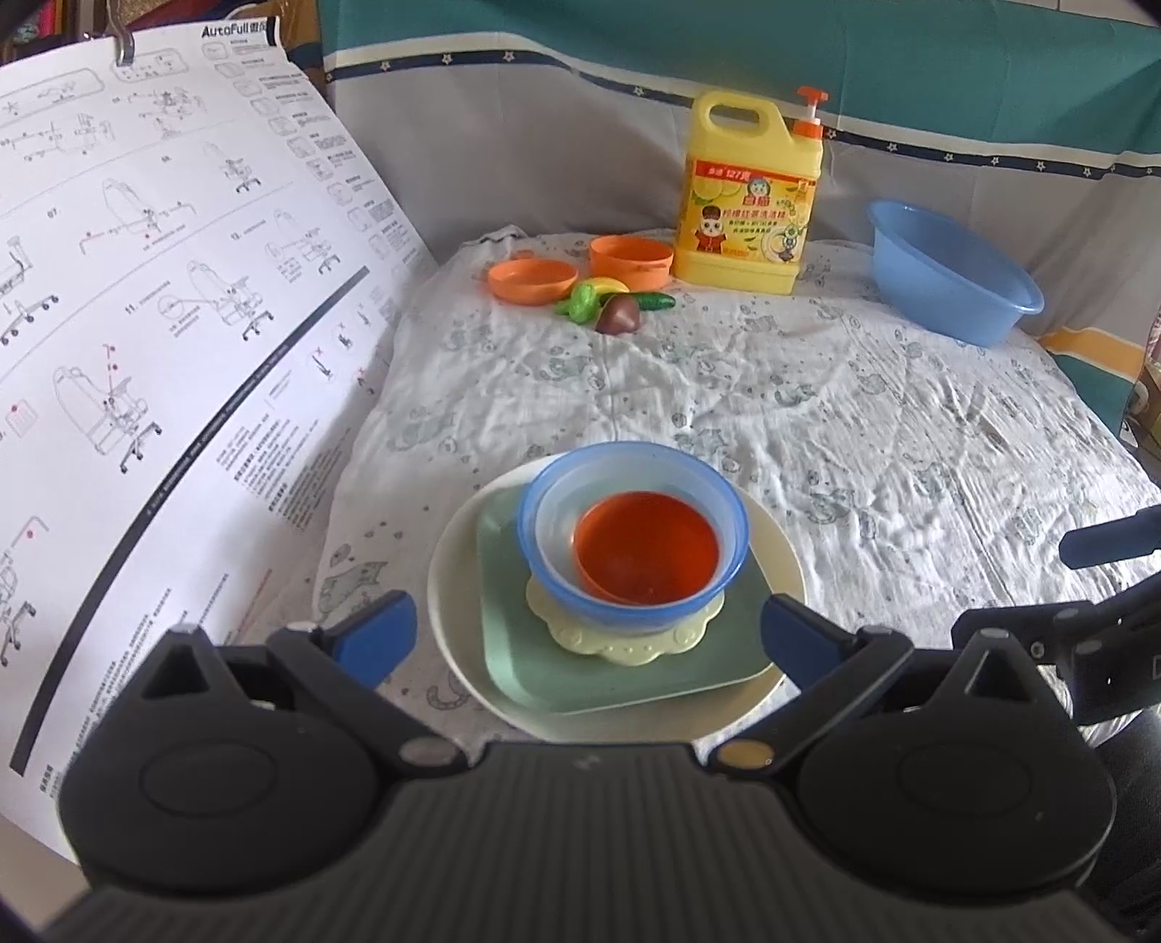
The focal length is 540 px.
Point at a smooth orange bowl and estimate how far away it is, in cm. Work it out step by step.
Location: (643, 548)
Edge pixels: (572, 548), (718, 548)
Span in pixels = 718 - 572 = 146 px
True span ≈ 6.6 cm
Depth = focal length × true span / span in pixels = 540 × 6.6 / 146 = 24.4 cm
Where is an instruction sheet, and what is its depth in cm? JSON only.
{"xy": [207, 260], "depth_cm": 33.0}
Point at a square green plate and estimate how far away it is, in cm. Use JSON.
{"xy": [542, 676], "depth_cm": 22.7}
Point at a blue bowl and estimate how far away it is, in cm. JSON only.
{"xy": [949, 279], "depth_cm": 47.5}
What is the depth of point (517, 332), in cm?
47.8
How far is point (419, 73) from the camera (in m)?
0.56
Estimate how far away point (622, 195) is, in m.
0.66
